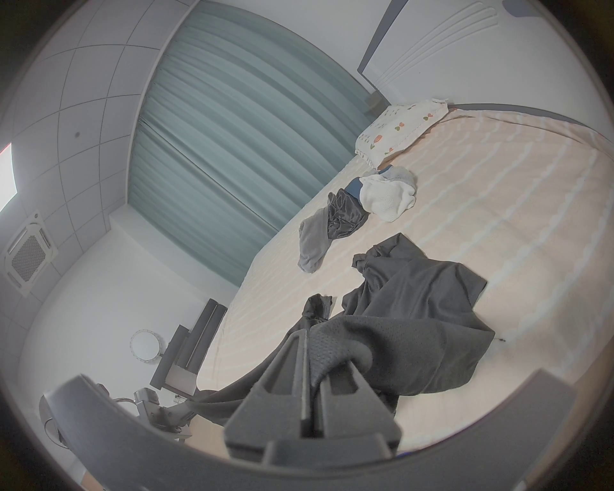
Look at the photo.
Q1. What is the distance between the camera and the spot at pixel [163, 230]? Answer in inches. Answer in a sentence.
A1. The spot at pixel [163, 230] appears at a camera distance of 92 in.

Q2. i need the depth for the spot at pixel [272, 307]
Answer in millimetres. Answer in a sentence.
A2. The spot at pixel [272, 307] lies at roughly 666 mm from the camera.

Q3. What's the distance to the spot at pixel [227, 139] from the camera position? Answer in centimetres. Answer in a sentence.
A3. From the viewpoint of this photo, the spot at pixel [227, 139] is 141 cm away.

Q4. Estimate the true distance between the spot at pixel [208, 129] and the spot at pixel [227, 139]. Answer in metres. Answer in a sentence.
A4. Measured point to point, the spot at pixel [208, 129] and the spot at pixel [227, 139] are 0.27 m apart.

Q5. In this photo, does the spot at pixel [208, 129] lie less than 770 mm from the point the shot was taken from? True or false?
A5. false

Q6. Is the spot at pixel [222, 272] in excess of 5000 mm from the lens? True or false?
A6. false

